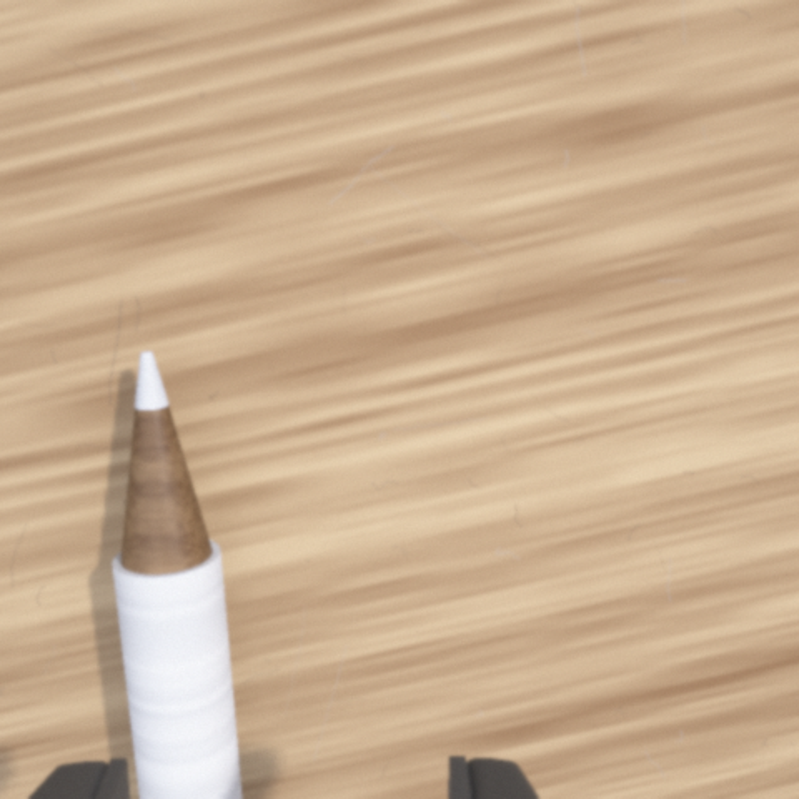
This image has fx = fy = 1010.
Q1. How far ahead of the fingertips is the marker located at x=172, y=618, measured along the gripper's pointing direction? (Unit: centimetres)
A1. Approx. 3.7 centimeters

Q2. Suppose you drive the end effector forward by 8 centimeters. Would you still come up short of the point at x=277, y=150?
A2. No

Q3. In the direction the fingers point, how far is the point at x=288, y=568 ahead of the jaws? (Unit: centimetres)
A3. Approx. 5.4 centimeters

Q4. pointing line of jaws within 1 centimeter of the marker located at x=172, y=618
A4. No

